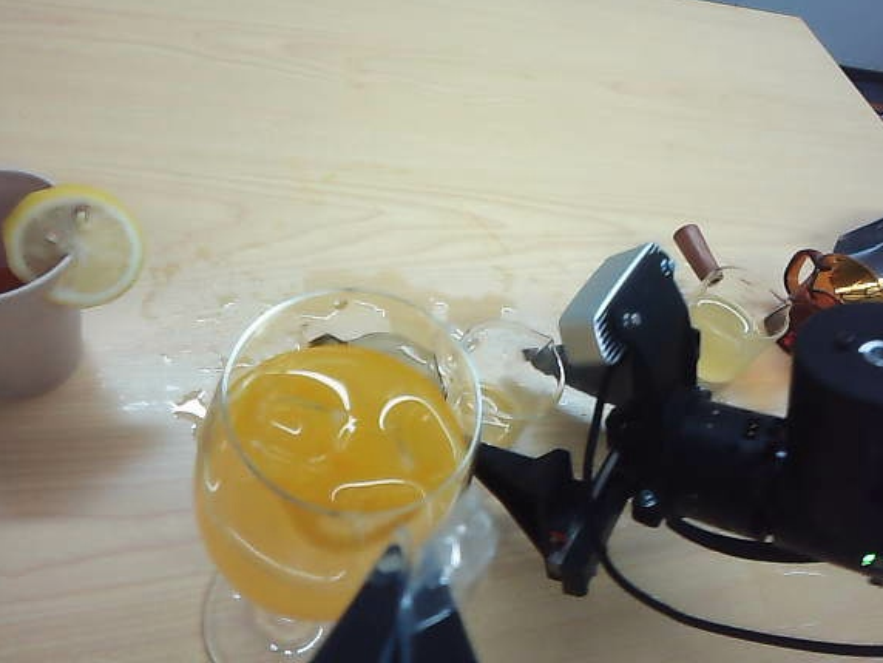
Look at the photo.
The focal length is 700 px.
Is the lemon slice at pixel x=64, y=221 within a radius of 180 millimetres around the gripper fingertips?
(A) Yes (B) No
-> (B)
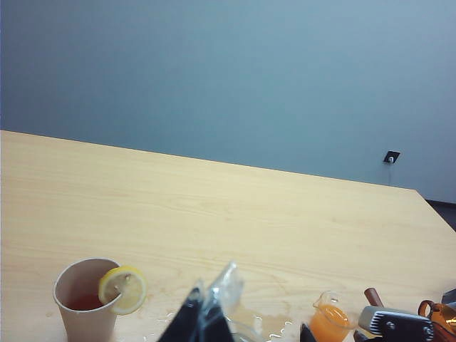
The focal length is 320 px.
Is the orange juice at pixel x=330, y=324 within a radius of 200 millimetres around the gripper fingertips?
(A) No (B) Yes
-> (A)
